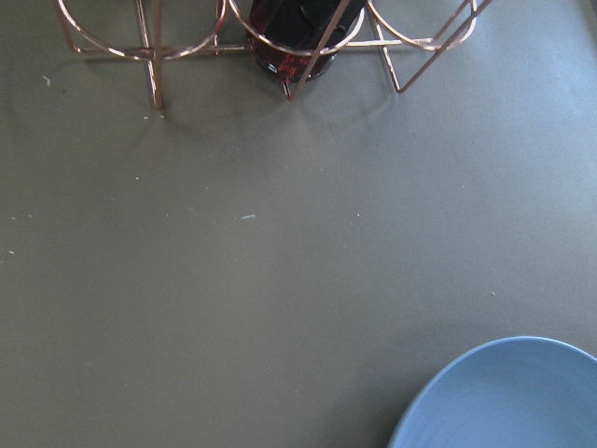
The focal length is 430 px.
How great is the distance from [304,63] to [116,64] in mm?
122

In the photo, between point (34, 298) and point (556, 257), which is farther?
point (556, 257)

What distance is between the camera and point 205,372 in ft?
0.820

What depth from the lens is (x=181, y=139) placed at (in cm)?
28.0

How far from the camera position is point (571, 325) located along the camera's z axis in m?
0.331

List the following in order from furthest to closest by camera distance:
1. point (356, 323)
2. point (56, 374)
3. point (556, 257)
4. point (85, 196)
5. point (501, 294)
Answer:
point (556, 257)
point (501, 294)
point (356, 323)
point (85, 196)
point (56, 374)

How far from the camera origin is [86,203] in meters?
0.254

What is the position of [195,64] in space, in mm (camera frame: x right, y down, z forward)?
(-71, -110, 296)

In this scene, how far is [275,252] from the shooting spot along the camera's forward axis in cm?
27.9

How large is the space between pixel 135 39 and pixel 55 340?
0.195 m

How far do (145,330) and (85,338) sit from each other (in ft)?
0.103

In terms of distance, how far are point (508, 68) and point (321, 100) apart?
185 mm

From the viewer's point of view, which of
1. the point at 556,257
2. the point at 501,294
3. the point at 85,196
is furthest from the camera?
the point at 556,257

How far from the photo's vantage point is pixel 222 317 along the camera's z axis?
0.260 metres

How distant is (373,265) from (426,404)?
0.092 meters

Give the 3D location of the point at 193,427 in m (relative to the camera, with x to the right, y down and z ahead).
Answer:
(-0.059, 0.112, 0.241)

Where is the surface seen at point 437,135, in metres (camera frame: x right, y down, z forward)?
(0.108, -0.071, 0.339)

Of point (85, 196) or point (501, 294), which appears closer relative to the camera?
point (85, 196)

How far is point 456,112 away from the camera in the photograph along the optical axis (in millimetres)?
350

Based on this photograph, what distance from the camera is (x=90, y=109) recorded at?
268mm

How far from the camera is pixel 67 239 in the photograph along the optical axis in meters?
0.247

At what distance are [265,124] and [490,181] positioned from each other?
18.3 cm

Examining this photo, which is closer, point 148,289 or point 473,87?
point 148,289
